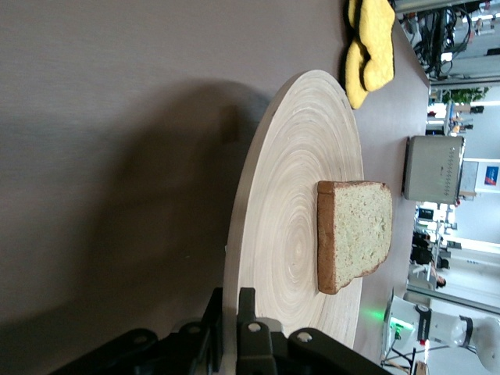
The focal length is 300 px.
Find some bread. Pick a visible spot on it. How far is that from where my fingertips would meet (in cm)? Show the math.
Where the fingertips would meet: at (233, 305), depth ≈ 16.4 cm
Bread: at (355, 210), depth ≈ 30.2 cm
Forward = object depth - fingertip depth = 30.2 - 16.4 = 13.8 cm
Right of the fingertips ≈ 11.3 cm
Down from the fingertips ≈ -4.3 cm
Distance = √(forward² + right² + down²) = √(13.8² + 11.3² + (-4.3)²) = 18.3 cm
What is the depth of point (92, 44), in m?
0.150
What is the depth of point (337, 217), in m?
0.280
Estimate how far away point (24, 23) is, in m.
0.126
